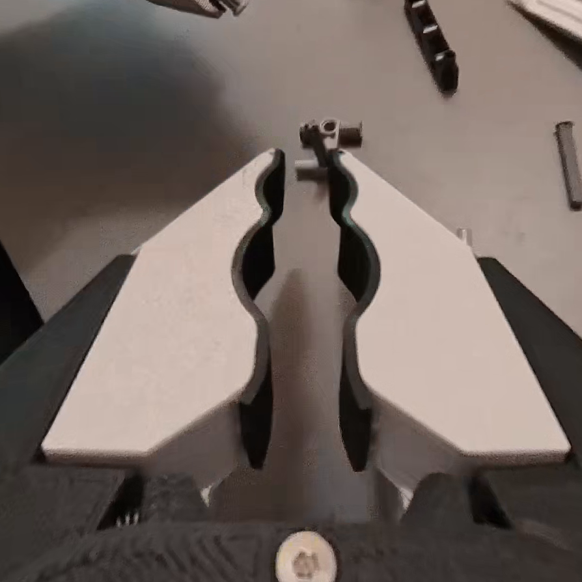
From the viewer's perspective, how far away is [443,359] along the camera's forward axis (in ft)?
0.252

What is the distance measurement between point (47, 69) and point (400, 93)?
0.596 ft

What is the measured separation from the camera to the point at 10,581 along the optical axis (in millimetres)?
55

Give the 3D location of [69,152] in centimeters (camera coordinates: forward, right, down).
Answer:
(23.2, -10.0, -6.4)

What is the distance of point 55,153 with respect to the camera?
0.235 meters

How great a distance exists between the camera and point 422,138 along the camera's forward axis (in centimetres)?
19.0

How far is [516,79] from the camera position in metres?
0.188

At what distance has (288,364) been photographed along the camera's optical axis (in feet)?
0.580

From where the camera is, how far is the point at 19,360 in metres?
0.078

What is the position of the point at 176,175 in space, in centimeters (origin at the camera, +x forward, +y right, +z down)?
(21.4, -4.7, -4.9)

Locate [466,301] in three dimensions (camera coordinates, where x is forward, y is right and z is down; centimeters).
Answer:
(8.5, 2.9, 0.1)

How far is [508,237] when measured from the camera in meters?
0.171

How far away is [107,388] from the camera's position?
74 mm
